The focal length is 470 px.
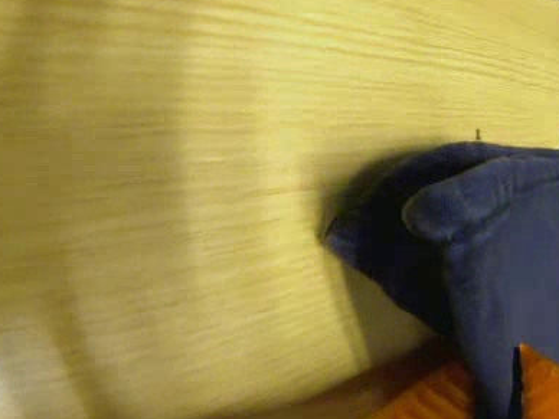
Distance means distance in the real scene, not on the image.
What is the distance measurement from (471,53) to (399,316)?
14.7 cm

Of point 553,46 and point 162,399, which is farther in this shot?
point 553,46

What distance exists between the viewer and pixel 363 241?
137mm

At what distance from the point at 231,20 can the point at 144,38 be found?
0.029 m

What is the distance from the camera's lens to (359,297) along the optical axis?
14.3cm

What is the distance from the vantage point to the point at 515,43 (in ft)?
0.748

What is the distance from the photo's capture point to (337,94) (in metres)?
0.147

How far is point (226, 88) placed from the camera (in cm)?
12.3

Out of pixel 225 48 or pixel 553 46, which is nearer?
pixel 225 48

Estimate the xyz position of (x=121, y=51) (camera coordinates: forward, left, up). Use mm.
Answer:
(105, 43, 40)

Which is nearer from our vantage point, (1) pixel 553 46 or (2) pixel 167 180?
(2) pixel 167 180

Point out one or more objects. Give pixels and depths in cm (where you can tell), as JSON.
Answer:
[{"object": "dark jeans", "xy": [510, 251], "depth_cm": 16.5}, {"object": "wooden table", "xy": [94, 118]}]

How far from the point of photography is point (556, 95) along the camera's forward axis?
258mm

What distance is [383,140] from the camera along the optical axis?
0.517 feet

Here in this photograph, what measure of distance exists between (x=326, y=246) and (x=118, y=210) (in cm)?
6.3

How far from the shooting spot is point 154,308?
0.108 meters

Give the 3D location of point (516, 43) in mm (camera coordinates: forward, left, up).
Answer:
(230, -133, 114)

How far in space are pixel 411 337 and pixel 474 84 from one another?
0.445 feet
